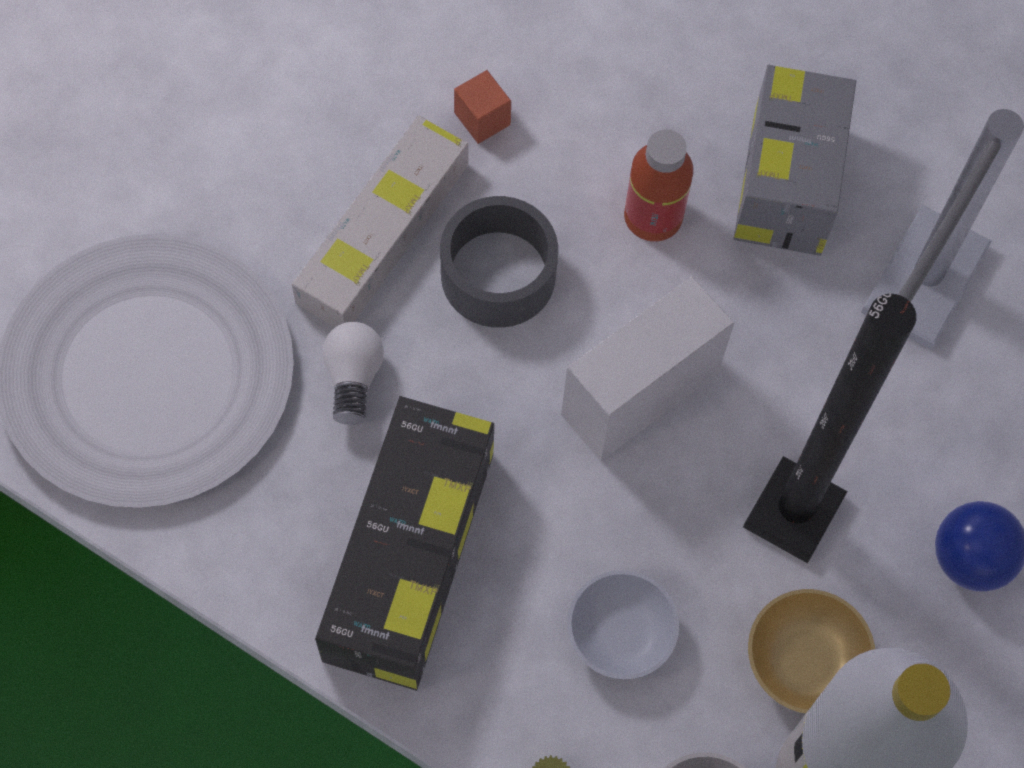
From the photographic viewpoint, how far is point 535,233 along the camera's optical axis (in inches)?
58.99

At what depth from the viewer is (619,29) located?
5.255 ft

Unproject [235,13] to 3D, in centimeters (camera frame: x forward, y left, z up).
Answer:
(160.0, 23.3, 31.3)

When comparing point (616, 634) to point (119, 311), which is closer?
point (616, 634)

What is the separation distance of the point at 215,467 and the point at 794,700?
18.25 inches

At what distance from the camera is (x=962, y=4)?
1.618 meters

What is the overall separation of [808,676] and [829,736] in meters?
0.250

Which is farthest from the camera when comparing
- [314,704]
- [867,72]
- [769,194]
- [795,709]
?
[314,704]

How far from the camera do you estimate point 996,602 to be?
1419 mm

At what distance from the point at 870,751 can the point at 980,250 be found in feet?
1.756

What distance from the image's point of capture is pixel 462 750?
136.9 cm

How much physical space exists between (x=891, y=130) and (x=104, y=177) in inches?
25.50

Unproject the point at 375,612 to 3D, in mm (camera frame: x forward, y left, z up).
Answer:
(1334, 96, -161)

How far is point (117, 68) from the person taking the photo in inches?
62.09

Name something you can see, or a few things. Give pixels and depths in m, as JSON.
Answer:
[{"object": "bowl", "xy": [804, 645], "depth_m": 1.399}]

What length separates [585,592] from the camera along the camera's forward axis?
4.568ft

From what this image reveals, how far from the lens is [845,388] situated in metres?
1.187

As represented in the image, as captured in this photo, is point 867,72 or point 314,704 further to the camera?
point 314,704
